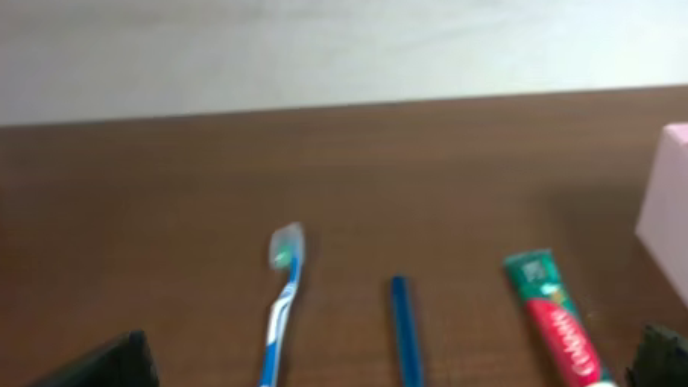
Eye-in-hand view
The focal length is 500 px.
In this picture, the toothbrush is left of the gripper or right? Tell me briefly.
My answer: left.
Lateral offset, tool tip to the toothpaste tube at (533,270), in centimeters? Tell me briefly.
Approximately 9.3 centimetres right.
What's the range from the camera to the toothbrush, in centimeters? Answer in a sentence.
It's about 38.3 centimetres away.
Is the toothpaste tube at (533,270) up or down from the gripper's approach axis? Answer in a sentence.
Go down.
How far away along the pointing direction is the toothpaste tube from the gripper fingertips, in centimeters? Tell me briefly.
About 20.8 centimetres.
